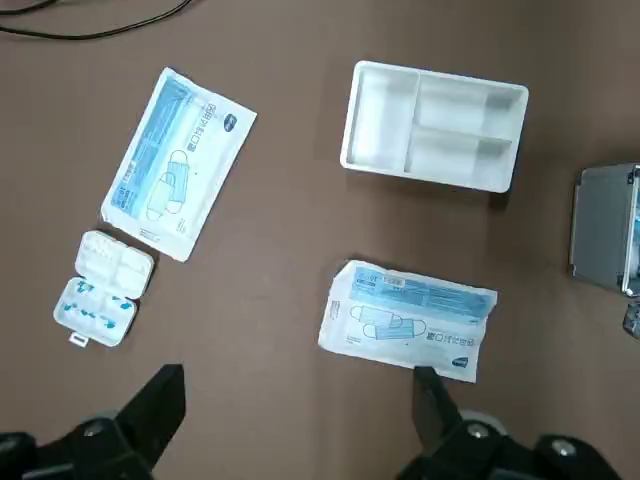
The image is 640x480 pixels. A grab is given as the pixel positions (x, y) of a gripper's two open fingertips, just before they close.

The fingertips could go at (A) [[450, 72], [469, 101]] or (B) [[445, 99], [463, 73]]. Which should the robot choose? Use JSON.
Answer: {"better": "B", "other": "slips"}

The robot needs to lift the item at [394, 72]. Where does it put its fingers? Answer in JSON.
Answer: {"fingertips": [[435, 96], [439, 70]]}

